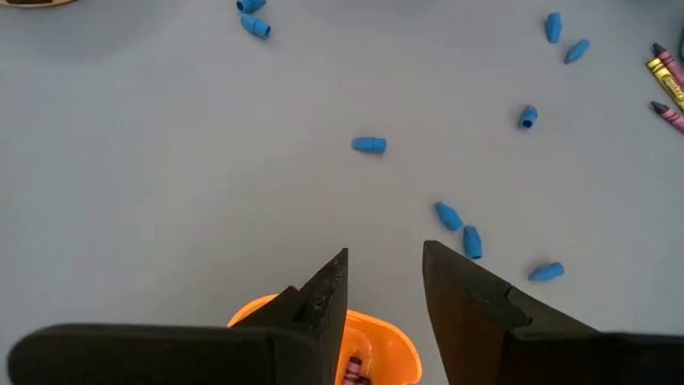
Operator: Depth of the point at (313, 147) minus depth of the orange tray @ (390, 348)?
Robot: 5.6 centimeters.
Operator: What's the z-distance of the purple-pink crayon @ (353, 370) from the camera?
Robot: 22.1 centimeters.
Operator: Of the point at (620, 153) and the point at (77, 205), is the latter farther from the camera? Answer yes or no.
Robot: No.
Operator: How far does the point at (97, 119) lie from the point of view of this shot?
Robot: 24.3 centimeters.
